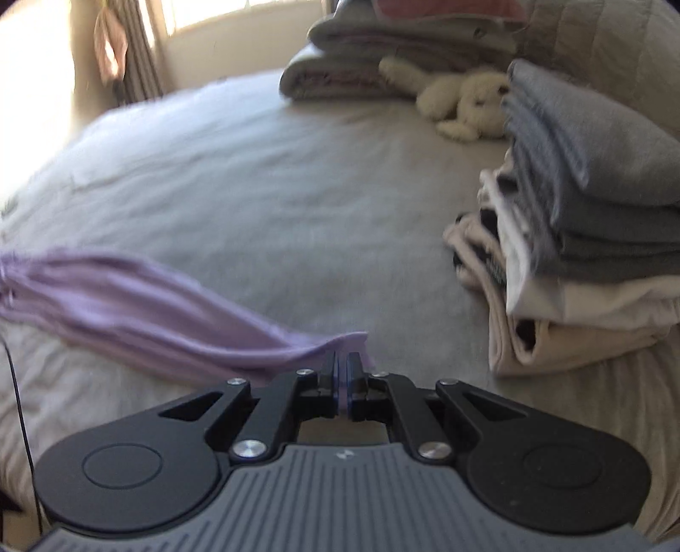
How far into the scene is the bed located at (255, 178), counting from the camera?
It's roughly 42.0 centimetres from the lens.

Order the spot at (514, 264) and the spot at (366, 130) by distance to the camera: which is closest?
The spot at (514, 264), by the look of it.

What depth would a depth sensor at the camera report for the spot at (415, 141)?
It's roughly 45.0 centimetres from the lens.

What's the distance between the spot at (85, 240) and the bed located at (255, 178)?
29.6 centimetres

